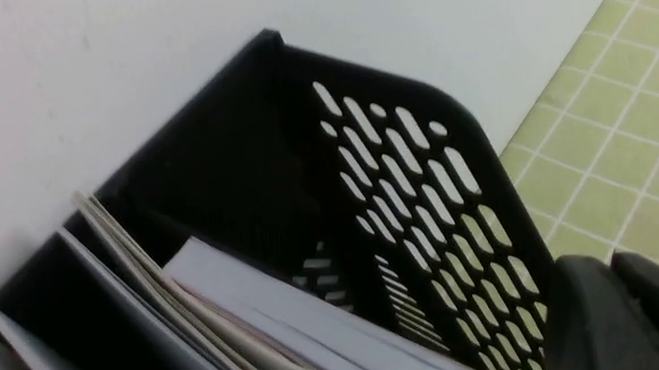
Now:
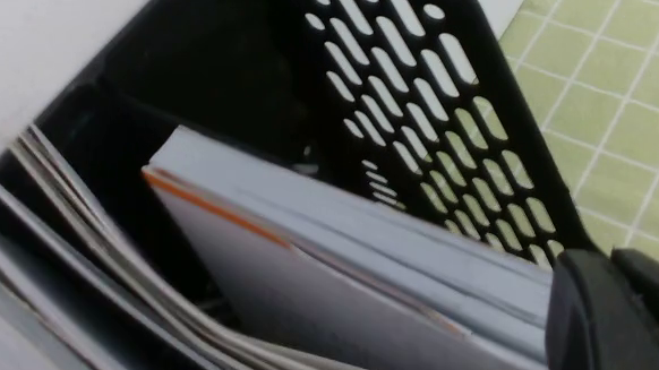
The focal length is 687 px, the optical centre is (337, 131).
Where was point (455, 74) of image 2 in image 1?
[460, 183]
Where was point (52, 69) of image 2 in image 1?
[82, 179]
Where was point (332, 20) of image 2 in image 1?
[344, 129]
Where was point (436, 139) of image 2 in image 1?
[444, 241]
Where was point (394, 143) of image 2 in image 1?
[404, 241]
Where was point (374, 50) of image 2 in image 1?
[383, 157]
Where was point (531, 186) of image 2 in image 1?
[537, 291]
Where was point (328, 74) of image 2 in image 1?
[341, 174]
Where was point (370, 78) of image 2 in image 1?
[380, 181]
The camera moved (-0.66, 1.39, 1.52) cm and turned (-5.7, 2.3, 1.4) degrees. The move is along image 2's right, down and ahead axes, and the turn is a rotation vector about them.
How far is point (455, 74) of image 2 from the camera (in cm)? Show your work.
Match in image 1: (460, 183)
Lens distortion: small
Corrected for the turn = (460, 183) rotated by (5.7, -2.3, -1.4) degrees = (432, 112)
Disparity in y = 112 - 74 = 38 px
Pixels from centre = 112 - 131 = -19 px
Depth = (focal length * move down - pixels from centre * move ahead) / disparity = (687 * 1.39 - (-19) * 1.52) / 38 = (954.93 - (-28.88)) / 38 = 983.81 / 38 = 25.9 cm
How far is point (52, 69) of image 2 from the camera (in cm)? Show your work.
Match in image 1: (82, 179)
Lens distortion: small
Corrected for the turn = (82, 179) rotated by (5.7, -2.3, -1.4) degrees = (51, 117)
Disparity in y = 117 - 69 = 48 px
Pixels from centre = 117 - 131 = -14 px
Depth = (focal length * move down - pixels from centre * move ahead) / disparity = (687 * 1.39 - (-14) * 1.52) / 48 = (954.93 - (-21.28)) / 48 = 976.21 / 48 = 20.3 cm
